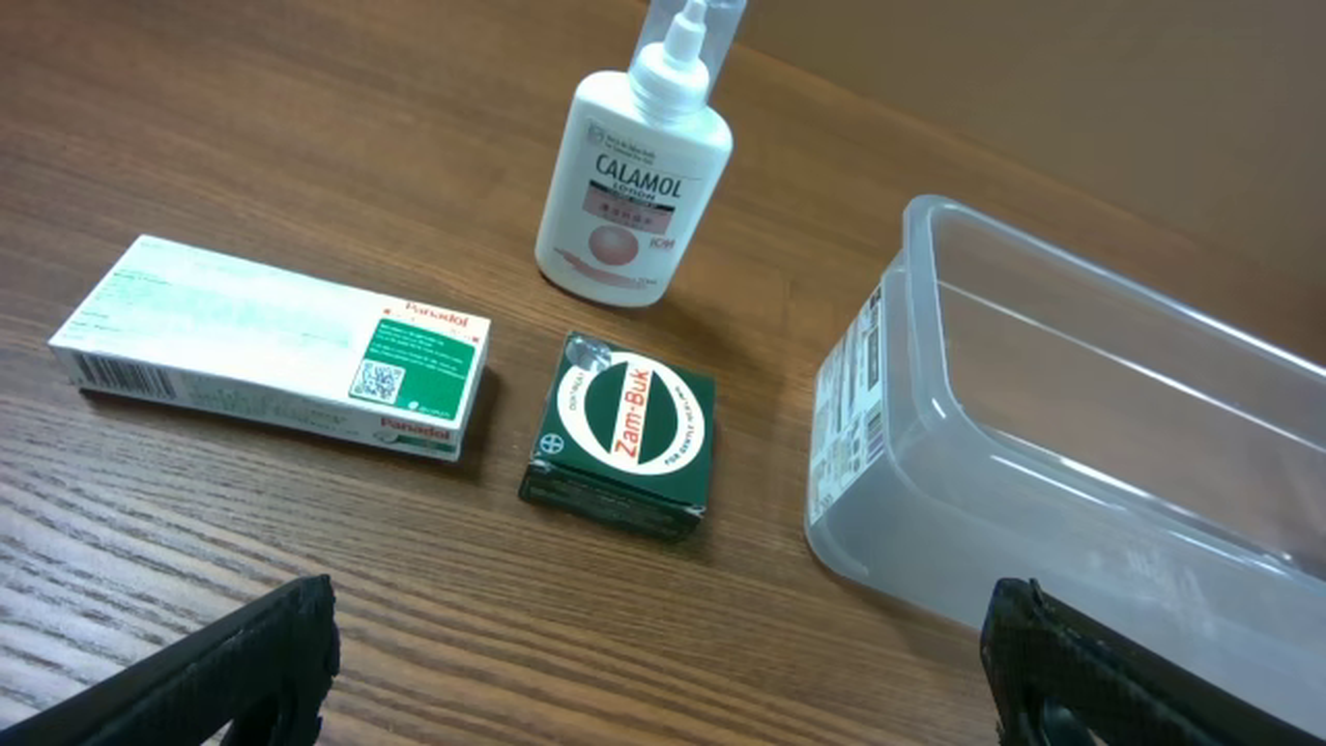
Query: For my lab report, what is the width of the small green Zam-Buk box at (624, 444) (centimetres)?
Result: 6.0 centimetres
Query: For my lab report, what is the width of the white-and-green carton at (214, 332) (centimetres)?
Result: 5.1 centimetres
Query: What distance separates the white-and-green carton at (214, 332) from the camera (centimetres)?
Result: 20.8 centimetres
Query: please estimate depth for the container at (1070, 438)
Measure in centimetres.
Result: 33.4 centimetres
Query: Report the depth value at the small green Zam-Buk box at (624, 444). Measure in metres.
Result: 0.233 metres
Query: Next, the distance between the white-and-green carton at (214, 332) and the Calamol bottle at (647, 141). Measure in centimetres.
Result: 15.6 centimetres
